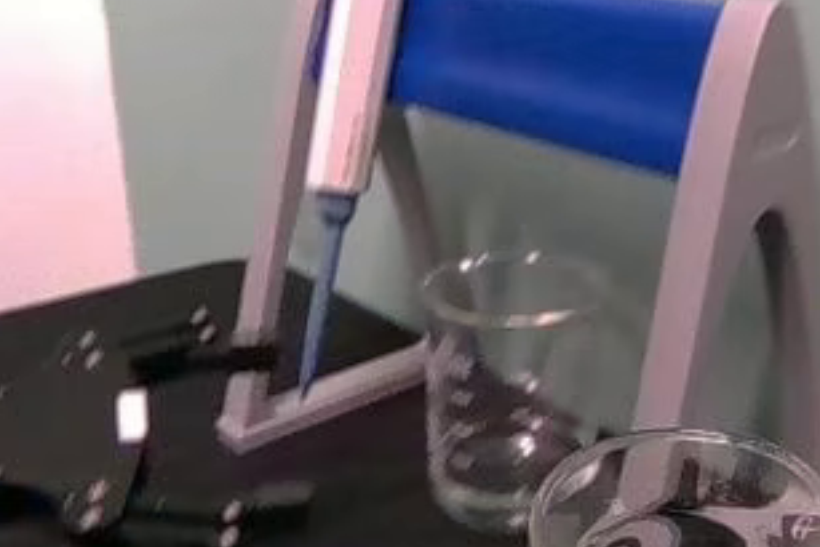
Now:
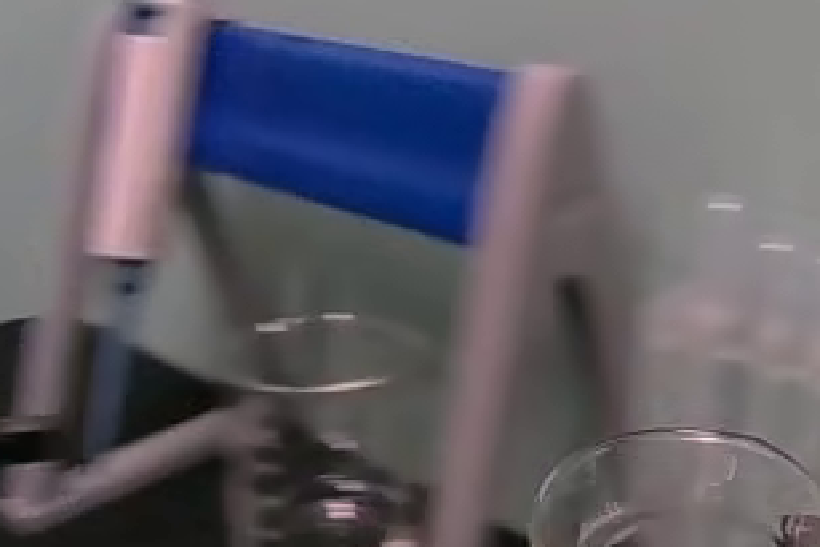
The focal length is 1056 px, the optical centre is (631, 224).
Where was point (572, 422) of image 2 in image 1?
[760, 365]
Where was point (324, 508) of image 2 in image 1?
[509, 441]
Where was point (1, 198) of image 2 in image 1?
[212, 146]
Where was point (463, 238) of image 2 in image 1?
[664, 170]
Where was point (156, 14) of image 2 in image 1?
out of view
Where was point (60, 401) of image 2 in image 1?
[278, 323]
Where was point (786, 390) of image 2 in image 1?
out of view
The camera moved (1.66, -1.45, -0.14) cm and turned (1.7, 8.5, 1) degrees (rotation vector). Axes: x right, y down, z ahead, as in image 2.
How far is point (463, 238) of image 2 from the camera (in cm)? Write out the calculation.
Match in image 1: (664, 170)
Lens distortion: small
Without the rotation = (664, 170) rotated by (-1.7, -8.5, -1) degrees = (506, 202)
Shift in x = 506 - 463 = 43 px
Pixels from centre = 506 - 631 = -125 px
Depth = (focal length * move right - pixels from centre * move ahead) / shift = (1056 * 1.66 - (-125) * (-0.14)) / 43 = (1752.96 - 17.5) / 43 = 1735.46 / 43 = 40.4 cm
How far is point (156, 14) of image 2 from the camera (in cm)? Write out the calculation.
Match in image 1: out of view, so can't triangulate
Depth: about 47.2 cm
